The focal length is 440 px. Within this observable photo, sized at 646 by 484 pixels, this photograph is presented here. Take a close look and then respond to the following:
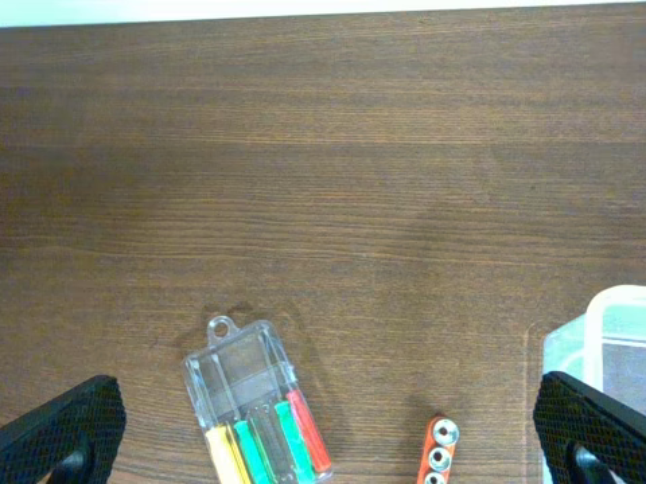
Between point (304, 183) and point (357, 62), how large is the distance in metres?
0.132

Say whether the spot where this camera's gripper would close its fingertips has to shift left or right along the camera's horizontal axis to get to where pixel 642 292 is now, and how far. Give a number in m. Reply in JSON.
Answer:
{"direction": "right", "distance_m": 0.155}

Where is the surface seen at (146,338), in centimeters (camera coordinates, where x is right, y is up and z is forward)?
(-13.7, -7.4, 33.9)

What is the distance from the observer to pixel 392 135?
1.229ft

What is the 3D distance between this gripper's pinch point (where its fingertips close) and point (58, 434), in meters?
0.050

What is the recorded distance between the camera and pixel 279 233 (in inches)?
14.01

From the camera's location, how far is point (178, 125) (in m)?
0.405

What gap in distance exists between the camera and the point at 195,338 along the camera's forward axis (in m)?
0.335

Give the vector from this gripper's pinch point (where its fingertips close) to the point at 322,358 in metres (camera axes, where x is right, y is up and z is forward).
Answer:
(-0.001, -0.051, 0.223)

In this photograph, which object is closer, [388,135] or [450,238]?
[450,238]

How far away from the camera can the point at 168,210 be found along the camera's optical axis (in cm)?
37.5

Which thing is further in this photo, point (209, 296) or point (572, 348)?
point (209, 296)

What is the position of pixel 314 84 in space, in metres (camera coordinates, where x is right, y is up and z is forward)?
(-0.008, 0.146, 0.402)

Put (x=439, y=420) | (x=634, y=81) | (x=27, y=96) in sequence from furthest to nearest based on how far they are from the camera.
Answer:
(x=27, y=96)
(x=634, y=81)
(x=439, y=420)

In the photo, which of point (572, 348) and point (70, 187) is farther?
point (70, 187)

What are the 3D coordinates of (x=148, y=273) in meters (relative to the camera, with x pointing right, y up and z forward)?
(-0.141, -0.026, 0.357)

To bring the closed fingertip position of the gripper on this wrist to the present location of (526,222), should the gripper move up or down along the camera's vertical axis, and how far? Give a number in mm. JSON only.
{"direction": "up", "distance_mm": 49}

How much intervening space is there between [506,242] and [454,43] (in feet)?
0.648

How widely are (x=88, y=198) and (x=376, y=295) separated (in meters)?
0.267

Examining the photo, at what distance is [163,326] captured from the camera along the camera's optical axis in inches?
13.43

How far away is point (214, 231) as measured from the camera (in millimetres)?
363

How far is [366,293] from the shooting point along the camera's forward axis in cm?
33.1

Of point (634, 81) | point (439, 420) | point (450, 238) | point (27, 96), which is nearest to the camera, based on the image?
point (439, 420)

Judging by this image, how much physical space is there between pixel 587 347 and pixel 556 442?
14.2 centimetres

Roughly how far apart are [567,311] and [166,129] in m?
0.368

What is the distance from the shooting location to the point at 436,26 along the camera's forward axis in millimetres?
409

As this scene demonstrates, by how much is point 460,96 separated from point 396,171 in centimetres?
9.4
